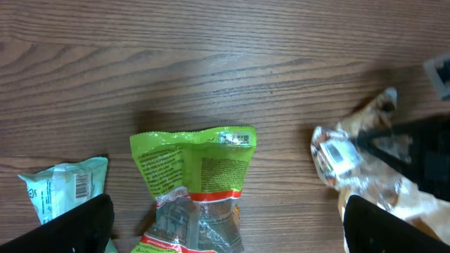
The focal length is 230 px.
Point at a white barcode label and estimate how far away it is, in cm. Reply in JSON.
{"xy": [342, 155], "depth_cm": 28.4}
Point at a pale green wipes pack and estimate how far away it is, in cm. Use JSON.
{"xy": [66, 185], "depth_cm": 23.6}
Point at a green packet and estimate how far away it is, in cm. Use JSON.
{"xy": [193, 164], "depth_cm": 24.9}
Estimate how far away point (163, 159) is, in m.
0.249
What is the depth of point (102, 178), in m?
0.254
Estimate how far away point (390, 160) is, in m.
0.249
